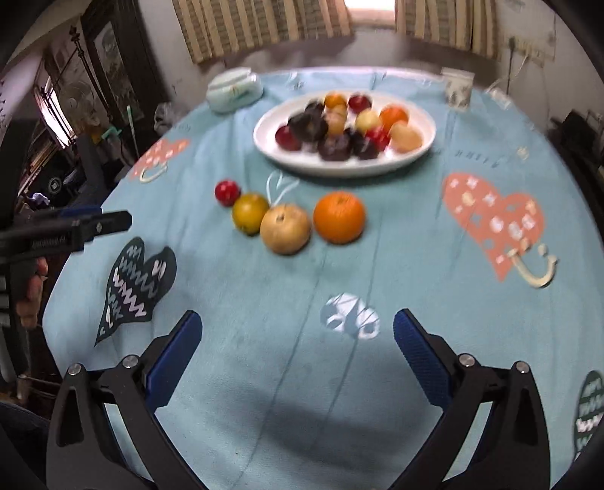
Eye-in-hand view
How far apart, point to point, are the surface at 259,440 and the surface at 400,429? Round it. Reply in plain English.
About 4 inches.
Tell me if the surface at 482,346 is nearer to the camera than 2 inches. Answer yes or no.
no
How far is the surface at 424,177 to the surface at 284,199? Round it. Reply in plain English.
It's about 6 inches.
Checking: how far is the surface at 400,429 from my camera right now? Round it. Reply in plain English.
Approximately 4 inches.
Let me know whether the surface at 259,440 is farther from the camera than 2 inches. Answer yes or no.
yes
